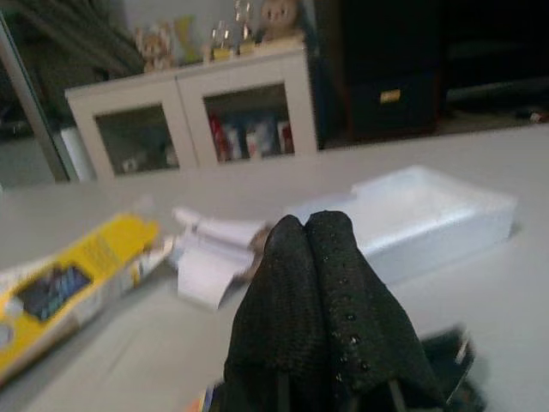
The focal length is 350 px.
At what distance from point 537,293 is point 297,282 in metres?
0.224

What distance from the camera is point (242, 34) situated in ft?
4.060

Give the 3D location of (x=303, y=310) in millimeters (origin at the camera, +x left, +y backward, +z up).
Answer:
(-4, -61, -18)

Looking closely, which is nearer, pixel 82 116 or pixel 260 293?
pixel 260 293

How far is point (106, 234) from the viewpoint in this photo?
26.9cm

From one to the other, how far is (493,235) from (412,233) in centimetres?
7.8

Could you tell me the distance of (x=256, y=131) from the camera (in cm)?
112.4

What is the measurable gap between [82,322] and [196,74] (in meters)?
0.880

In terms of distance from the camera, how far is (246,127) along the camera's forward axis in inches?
44.18

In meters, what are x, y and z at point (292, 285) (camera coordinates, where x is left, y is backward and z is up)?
(-0.003, -0.065, -0.015)

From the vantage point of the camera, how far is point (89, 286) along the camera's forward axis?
25.3 cm

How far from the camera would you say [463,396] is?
15.0 centimetres

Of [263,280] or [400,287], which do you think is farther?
[400,287]

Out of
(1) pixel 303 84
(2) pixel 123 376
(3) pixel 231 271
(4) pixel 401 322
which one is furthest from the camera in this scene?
(1) pixel 303 84

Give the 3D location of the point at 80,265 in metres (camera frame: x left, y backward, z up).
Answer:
(0.144, -0.251, -0.044)

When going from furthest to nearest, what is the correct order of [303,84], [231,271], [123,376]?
1. [303,84]
2. [231,271]
3. [123,376]

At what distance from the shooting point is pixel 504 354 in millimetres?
179

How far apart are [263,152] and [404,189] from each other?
0.851 meters

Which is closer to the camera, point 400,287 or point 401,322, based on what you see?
point 401,322

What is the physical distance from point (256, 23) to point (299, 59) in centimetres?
39.9

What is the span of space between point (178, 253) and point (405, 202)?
198 mm

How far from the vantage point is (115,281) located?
10.71 inches

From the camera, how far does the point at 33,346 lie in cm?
21.7
